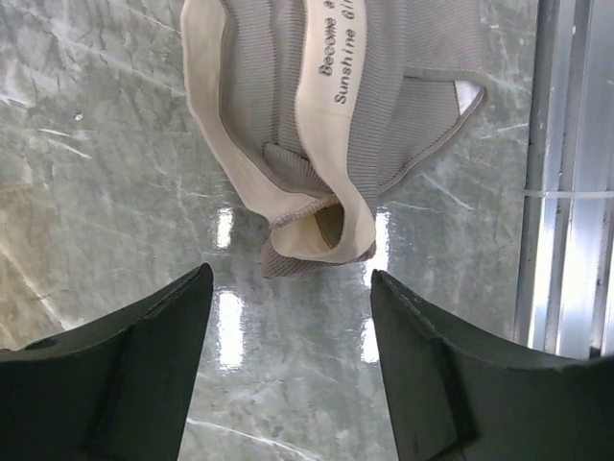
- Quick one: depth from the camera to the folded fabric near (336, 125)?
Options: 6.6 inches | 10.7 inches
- 6.6 inches
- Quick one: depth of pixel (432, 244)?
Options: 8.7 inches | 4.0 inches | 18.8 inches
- 8.7 inches
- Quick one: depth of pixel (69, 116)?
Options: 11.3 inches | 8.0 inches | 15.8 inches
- 8.0 inches
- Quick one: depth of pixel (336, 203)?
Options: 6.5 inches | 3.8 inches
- 6.5 inches
